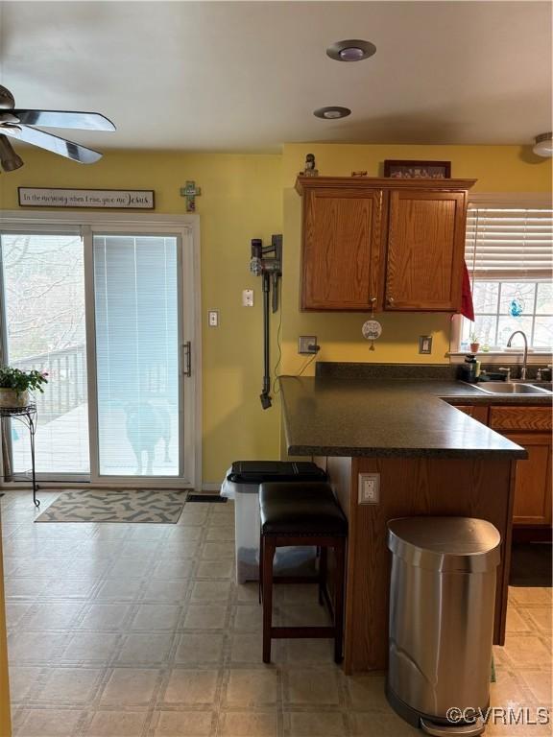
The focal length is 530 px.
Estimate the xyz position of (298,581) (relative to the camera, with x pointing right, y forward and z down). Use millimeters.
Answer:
(104, 2559, 1023)

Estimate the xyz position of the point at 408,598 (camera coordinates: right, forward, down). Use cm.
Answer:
(45, 183, 79)

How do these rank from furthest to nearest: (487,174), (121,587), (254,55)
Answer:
(487,174) → (121,587) → (254,55)

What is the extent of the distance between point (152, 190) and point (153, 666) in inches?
120

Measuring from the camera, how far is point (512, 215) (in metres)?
3.59

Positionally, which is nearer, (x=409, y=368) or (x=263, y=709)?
(x=263, y=709)

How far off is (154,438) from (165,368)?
1.83 ft

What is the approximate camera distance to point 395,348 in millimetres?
3641

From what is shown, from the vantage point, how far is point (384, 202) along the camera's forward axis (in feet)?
10.5

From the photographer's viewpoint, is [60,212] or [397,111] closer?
[397,111]

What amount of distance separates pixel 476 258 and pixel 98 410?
9.71 feet

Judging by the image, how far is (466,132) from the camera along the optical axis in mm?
3270

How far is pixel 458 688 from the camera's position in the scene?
1789mm

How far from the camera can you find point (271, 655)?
2.22 metres

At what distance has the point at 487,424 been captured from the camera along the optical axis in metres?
3.06

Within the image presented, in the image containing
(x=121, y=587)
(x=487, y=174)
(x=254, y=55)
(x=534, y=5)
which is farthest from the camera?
(x=487, y=174)

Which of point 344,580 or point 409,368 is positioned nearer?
point 344,580

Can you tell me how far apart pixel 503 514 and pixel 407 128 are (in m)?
2.29

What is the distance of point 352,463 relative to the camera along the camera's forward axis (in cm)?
204

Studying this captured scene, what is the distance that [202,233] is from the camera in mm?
3932

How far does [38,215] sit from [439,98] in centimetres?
281

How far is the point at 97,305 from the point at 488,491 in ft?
9.91

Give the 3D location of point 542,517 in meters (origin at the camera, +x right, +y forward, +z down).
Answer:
(1.60, 3.19, 0.89)
